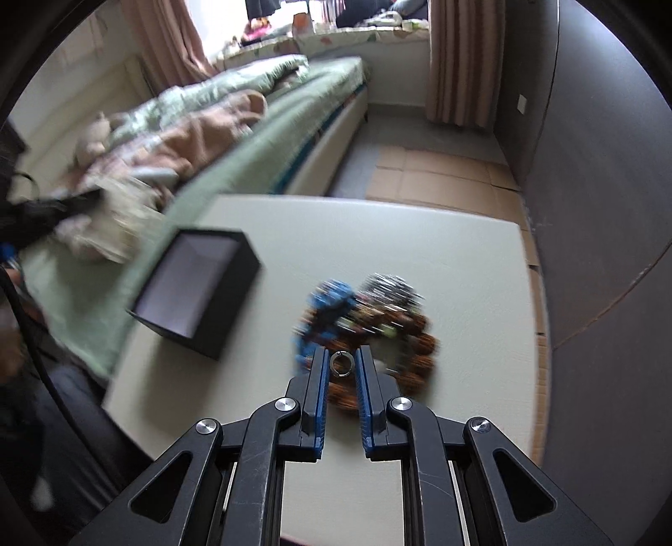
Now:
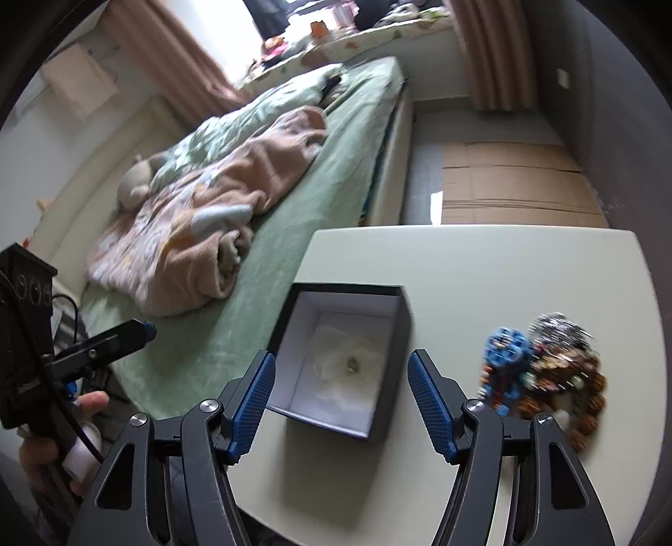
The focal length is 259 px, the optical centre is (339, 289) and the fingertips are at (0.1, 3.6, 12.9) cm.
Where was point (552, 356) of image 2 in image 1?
[371, 306]
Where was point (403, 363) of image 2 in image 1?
[244, 300]
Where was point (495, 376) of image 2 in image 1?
[317, 318]
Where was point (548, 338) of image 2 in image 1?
[373, 292]
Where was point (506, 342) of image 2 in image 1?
[329, 289]
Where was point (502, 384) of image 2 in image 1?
[319, 325]
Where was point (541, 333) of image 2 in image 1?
[369, 288]
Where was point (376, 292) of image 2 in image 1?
[225, 237]
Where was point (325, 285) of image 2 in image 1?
[197, 231]
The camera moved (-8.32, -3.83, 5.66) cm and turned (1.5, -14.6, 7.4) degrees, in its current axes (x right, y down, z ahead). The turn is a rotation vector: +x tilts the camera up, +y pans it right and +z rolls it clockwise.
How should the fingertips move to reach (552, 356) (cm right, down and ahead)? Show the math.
Match in image 1: (371, 306)
Lens distortion: too large to triangulate
Estimated depth ~ 14.4 cm
Right of the camera ~ 16.4 cm
Down from the camera ~ 5.1 cm
Offset = (right, down, depth) - fingertips = (16.4, 5.1, 14.4) - (0.1, 3.6, 12.9) = (16.3, 1.5, 1.5) cm
Between the fingers? no
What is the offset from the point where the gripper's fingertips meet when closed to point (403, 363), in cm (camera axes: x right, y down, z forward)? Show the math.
Match in image 1: (244, 300)
Lens distortion: too large to triangulate
Estimated depth ~ 21.1 cm
Right of the camera ~ 5.5 cm
Down from the camera ~ 6.4 cm
Offset = (right, down, depth) - fingertips = (5.5, 6.4, 21.1) - (0.1, 3.6, 12.9) = (5.4, 2.8, 8.2) cm
Between the fingers? no
